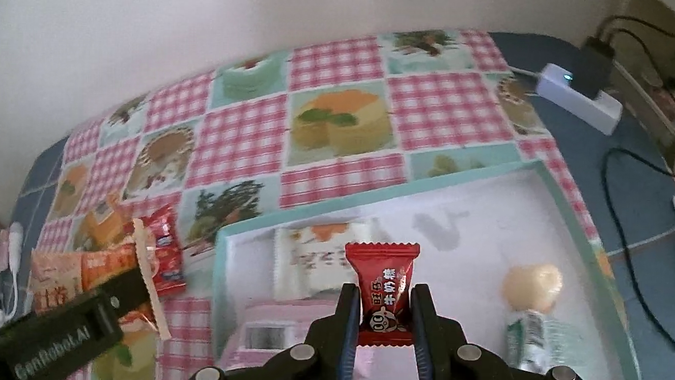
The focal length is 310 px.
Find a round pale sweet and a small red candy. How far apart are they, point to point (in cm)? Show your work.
Round pale sweet: pixel (531, 285), depth ≈ 19.2 cm
Small red candy: pixel (382, 289), depth ≈ 11.4 cm
Offset in the image plane ≈ 10.4 cm
Depth offset = 19.2 − 11.4 = 7.8 cm
Straight-line distance = √(offset in the image plane² + depth offset²) = √(10.4² + 7.8²) = 13.0 cm
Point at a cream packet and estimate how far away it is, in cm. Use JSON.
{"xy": [320, 259], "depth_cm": 22.7}
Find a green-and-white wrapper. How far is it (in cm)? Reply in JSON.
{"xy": [534, 334], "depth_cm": 16.8}
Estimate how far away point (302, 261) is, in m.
0.23
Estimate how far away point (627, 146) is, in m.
0.29
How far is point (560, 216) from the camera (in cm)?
24.0
